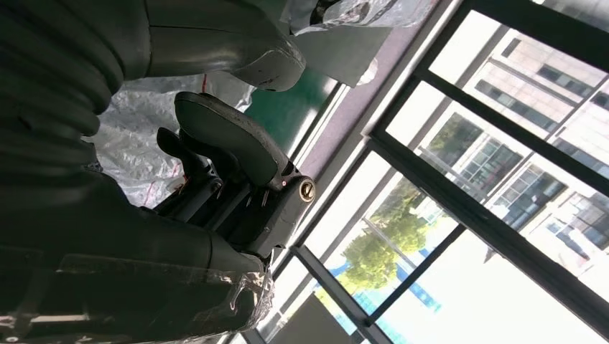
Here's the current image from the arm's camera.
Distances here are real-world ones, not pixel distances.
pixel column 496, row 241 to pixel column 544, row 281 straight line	0.4 m
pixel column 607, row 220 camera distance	2.0 m
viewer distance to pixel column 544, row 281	2.1 m
